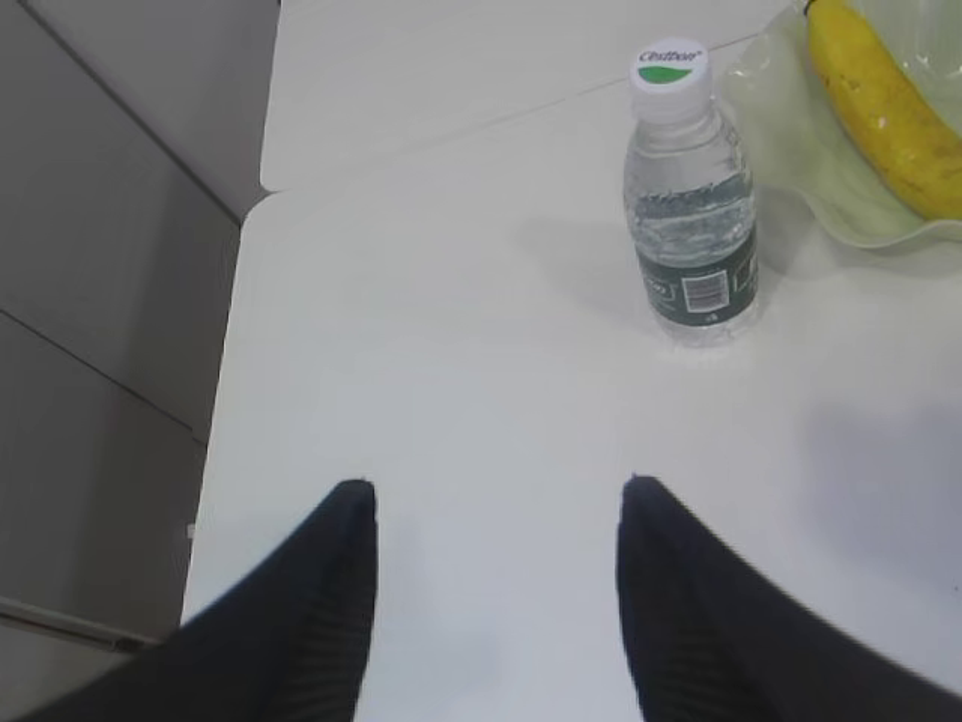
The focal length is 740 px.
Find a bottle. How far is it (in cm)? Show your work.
Location: (689, 196)
Edge pixels: (626, 204), (750, 180)
Apparent span = √((750 − 626)² + (204 − 180)²) = 126 px
True span ≈ 5.4 cm
Distance = focal length × true span ÷ apparent span = 740 × 5.4 ÷ 126 = 31.7 cm
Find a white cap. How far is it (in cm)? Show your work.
Location: (672, 68)
Edge pixels: (630, 80), (711, 80)
Apparent span = 711 − 630 = 81 px
True span ≈ 3.0 cm
Distance = focal length × true span ÷ apparent span = 740 × 3.0 ÷ 81 = 27.4 cm
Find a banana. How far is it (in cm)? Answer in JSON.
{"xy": [890, 121], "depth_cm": 40.6}
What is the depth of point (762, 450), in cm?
36.8
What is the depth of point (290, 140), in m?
0.649
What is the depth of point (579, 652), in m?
0.348
